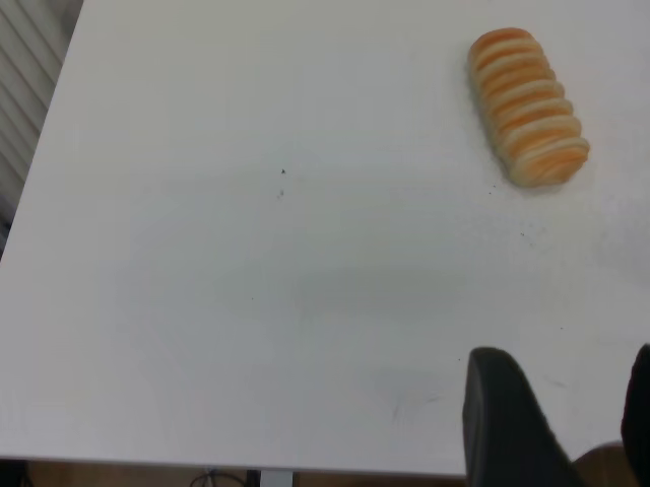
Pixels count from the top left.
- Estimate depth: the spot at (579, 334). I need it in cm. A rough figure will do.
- 43cm
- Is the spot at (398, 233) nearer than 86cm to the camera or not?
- Yes
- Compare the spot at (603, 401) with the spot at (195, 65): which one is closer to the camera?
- The spot at (603, 401)
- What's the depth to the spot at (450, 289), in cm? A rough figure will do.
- 45cm
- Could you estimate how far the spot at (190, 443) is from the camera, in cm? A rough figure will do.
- 41cm
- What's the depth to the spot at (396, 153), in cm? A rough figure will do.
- 51cm
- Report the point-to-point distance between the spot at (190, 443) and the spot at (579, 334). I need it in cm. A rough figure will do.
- 27cm
